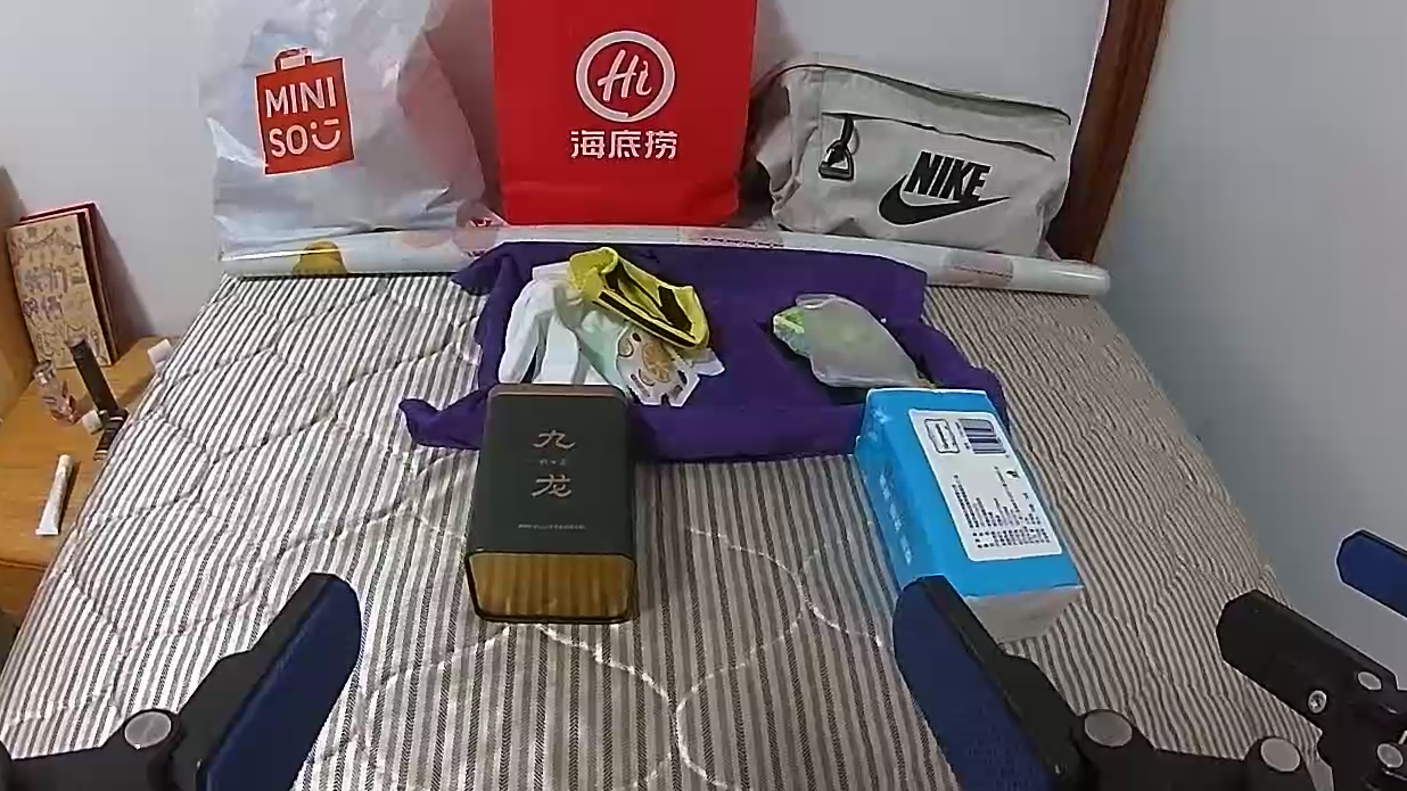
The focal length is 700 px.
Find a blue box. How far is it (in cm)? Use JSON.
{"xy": [964, 504], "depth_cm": 34.4}
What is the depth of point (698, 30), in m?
0.542
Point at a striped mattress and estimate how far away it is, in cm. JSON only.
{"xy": [526, 738], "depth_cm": 30.0}
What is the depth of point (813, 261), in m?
0.583
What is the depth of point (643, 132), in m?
0.601
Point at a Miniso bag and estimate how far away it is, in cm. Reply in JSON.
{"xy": [321, 77], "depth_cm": 48.8}
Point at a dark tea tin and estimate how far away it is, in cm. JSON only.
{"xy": [551, 504], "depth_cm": 33.0}
